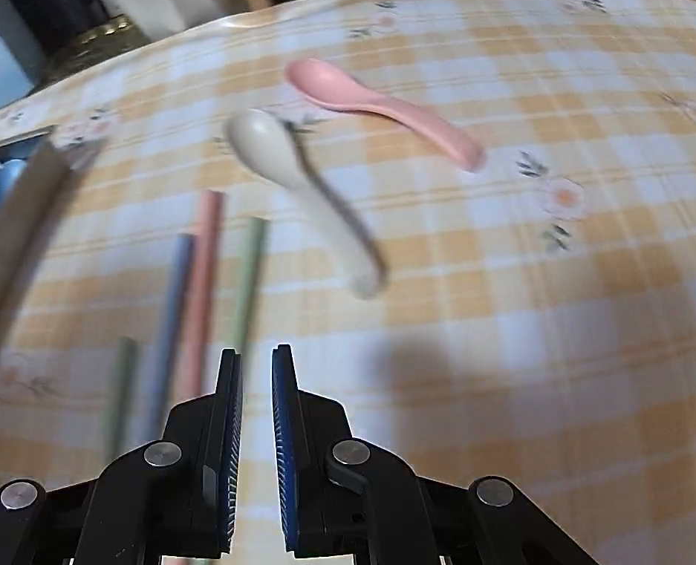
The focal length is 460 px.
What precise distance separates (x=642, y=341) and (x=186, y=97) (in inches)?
13.73

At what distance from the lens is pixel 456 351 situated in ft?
0.614

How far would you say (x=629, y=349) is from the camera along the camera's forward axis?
0.173m

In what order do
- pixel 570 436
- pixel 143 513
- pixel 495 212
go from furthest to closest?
pixel 495 212, pixel 570 436, pixel 143 513

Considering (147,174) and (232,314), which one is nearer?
(232,314)

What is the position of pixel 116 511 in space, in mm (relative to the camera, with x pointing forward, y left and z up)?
(60, 35, -38)

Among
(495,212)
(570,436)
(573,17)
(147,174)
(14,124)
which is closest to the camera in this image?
(570,436)

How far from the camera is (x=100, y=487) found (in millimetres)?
64

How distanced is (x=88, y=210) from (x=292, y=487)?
0.269 metres

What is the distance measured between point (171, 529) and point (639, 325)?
0.199 m

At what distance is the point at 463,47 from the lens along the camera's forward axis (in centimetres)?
31.1

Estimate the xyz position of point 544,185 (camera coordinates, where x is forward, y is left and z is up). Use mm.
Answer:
(228, -107, 49)

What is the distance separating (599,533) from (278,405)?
0.139 metres

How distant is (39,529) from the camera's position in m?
0.054

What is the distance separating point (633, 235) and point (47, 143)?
0.378m

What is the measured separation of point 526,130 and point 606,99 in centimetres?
7.8

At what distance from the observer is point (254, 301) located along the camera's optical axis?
0.699 ft

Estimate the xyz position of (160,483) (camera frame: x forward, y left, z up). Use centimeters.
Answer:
(7.0, 3.1, -3.6)

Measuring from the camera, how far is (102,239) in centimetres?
25.4

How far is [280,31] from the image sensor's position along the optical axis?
0.350 m

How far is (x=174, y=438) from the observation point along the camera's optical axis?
0.082 meters
